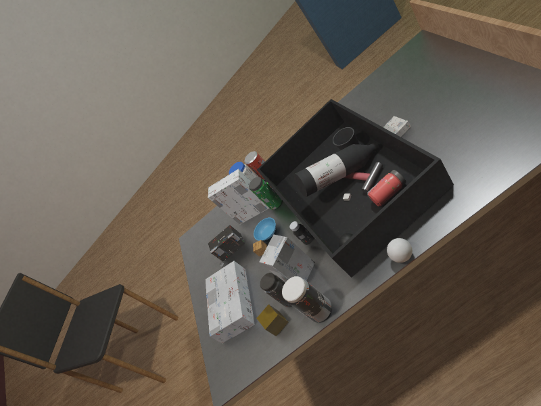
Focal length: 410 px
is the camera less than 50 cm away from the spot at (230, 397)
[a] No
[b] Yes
a
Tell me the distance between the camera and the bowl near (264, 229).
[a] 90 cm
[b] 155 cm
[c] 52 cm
b
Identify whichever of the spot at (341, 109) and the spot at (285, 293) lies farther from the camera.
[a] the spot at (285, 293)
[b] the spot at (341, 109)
b
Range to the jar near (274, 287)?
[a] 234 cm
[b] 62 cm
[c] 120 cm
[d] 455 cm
c
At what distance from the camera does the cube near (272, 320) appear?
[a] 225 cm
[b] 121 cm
b
